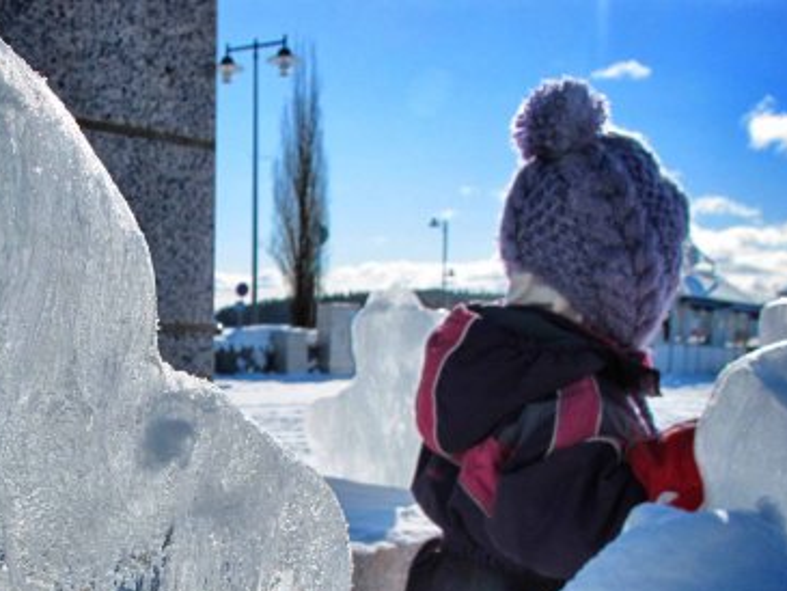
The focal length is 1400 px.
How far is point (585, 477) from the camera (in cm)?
155.1
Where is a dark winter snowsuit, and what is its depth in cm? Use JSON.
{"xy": [514, 492], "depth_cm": 159.1}
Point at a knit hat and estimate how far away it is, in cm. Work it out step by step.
Location: (594, 214)
Opposite edges: (540, 87), (647, 344)
Size in pixels = √((647 - 540)² + (344 - 87)²) = 278 px
Real size ≈ 33.2 cm
Depth = focal length × real size / size in pixels = 1400 × 33.2 / 278 = 167.2 cm
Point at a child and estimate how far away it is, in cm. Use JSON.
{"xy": [527, 443], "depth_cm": 161.0}
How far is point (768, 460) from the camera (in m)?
1.17
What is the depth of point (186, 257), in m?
1.91
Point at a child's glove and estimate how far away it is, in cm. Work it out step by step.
Location: (669, 466)
Opposite edges: (656, 436), (686, 510)
Size in pixels = √((686 - 656)² + (510 - 436)²) = 80 px
Real size ≈ 8.4 cm
Depth = focal length × real size / size in pixels = 1400 × 8.4 / 80 = 147.0 cm
